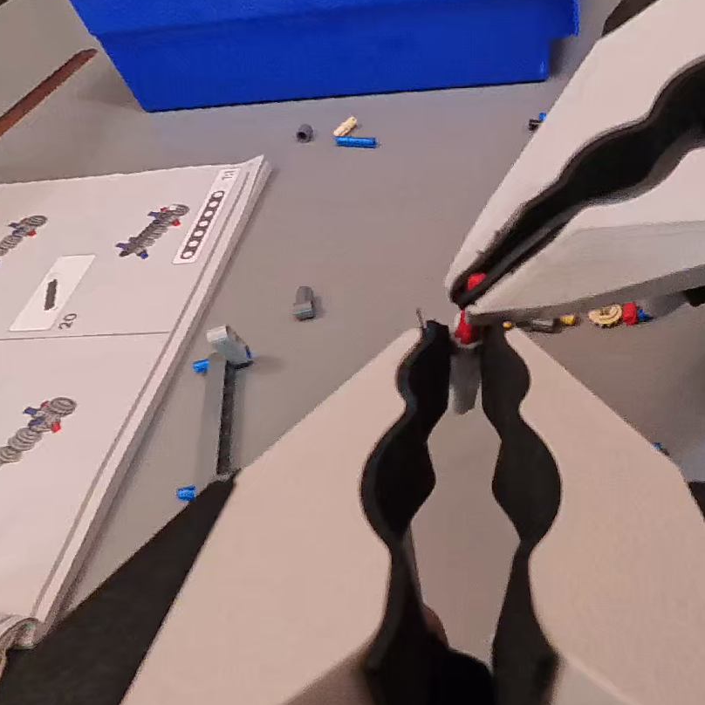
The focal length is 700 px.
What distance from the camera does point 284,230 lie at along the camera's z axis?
371 mm

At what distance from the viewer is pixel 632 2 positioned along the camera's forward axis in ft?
0.487

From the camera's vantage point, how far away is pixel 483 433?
24.8cm

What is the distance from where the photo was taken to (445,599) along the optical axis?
208 mm

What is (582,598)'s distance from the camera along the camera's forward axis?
7.3 cm

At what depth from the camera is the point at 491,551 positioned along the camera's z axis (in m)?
0.214

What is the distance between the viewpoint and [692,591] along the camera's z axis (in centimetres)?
7.2
